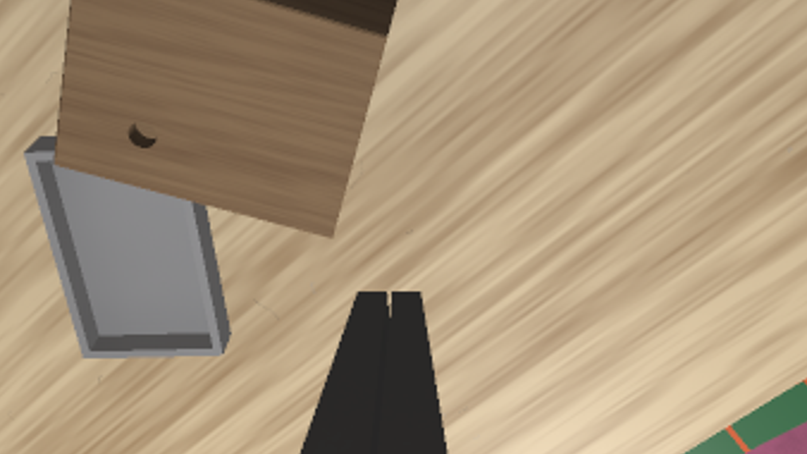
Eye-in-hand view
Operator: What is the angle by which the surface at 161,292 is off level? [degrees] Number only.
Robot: 0
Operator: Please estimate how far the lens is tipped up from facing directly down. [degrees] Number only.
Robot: 30
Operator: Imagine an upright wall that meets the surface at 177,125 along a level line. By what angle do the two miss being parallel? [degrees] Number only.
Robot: 90
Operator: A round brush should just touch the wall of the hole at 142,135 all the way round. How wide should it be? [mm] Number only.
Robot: 6
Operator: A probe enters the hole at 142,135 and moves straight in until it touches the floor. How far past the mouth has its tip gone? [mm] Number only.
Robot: 5
